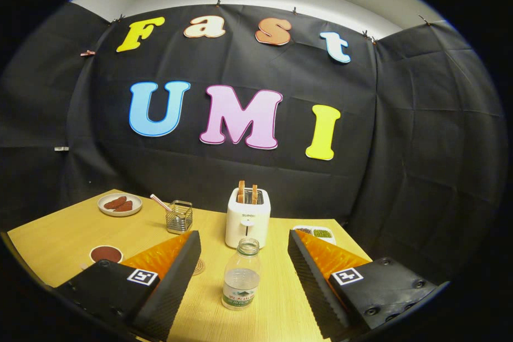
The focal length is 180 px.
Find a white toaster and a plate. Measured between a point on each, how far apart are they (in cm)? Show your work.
White toaster: at (248, 215), depth ≈ 45.8 cm
Plate: at (110, 197), depth ≈ 63.4 cm
Difference in the image plane ≈ 62.1 cm
Depth difference = 63.4 − 45.8 = 17.6 cm
Distance = √(difference in the image plane² + depth difference²) = √(62.1² + 17.6²) = 64.5 cm
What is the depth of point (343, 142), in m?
0.83
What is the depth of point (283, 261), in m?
0.43
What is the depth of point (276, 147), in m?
0.81
